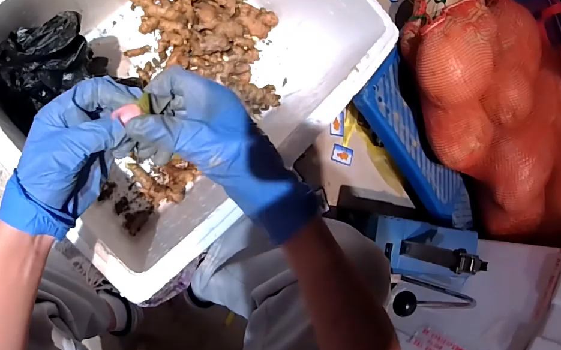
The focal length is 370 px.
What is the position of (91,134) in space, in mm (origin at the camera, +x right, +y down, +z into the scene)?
(-114, -25, 202)

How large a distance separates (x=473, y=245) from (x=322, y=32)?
0.511m

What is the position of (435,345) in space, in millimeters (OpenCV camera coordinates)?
(311, 301, 591)

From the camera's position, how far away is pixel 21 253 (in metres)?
0.198

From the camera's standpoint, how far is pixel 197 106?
236mm

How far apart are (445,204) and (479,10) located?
1.386 feet

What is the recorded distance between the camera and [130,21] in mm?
656

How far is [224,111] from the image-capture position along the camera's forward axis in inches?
9.19

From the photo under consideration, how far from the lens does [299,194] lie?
0.817ft

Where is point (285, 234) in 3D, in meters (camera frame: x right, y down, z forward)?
(0.004, 0.042, 0.259)

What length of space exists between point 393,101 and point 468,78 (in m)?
0.211

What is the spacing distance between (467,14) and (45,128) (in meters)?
0.678

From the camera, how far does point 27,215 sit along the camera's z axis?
19.0 cm

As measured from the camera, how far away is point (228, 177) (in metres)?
0.232

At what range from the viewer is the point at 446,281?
0.687 meters

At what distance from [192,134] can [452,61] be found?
0.503 metres

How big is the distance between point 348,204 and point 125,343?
59.2 centimetres

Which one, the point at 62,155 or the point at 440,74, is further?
the point at 440,74

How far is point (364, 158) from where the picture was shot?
889 millimetres

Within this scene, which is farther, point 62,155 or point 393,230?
point 393,230
